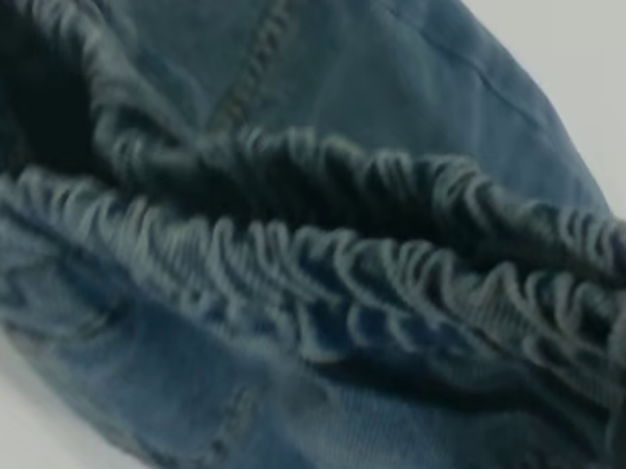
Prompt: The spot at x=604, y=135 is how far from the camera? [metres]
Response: approx. 0.545m

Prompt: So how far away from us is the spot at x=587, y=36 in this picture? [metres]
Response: approx. 0.510m

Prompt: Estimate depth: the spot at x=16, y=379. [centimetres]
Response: approx. 28.8cm

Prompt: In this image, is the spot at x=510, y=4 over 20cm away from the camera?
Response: yes

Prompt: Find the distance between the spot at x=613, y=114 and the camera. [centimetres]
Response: approx. 55.1cm

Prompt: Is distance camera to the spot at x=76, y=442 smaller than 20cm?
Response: no

